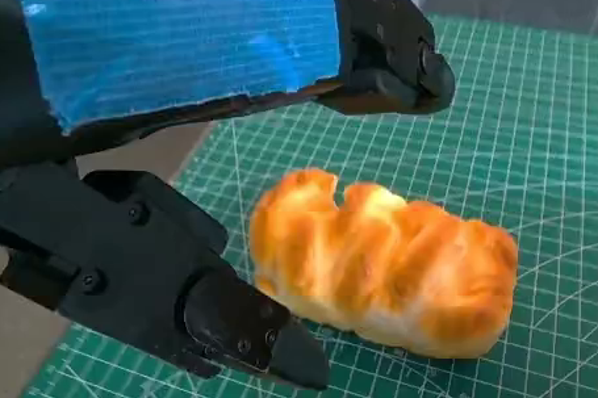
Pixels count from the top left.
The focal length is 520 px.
- the bread at pixel x=410, y=275 - width: 57 mm.
- the bread at pixel x=410, y=275 length estimate: 106 mm.
- depth to the bread at pixel x=410, y=275: 190 mm.
